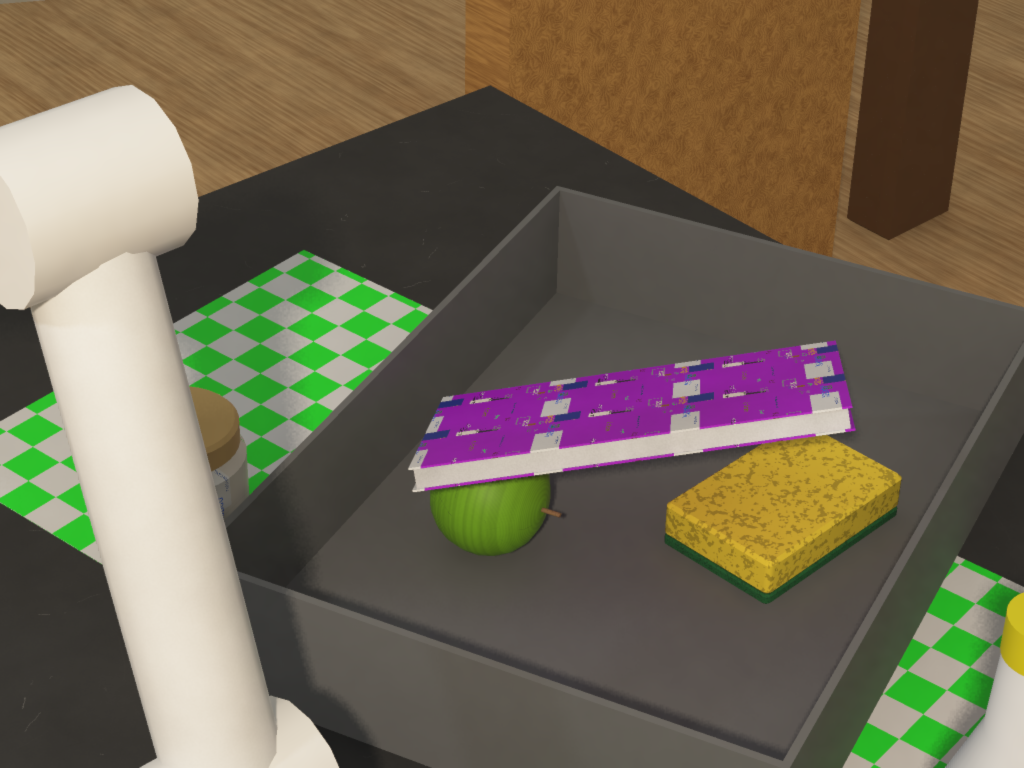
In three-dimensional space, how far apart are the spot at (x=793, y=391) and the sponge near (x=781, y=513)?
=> roughly 0.10 meters
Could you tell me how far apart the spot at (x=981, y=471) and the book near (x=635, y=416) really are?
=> roughly 0.21 meters
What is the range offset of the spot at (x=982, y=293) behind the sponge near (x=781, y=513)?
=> roughly 1.59 meters
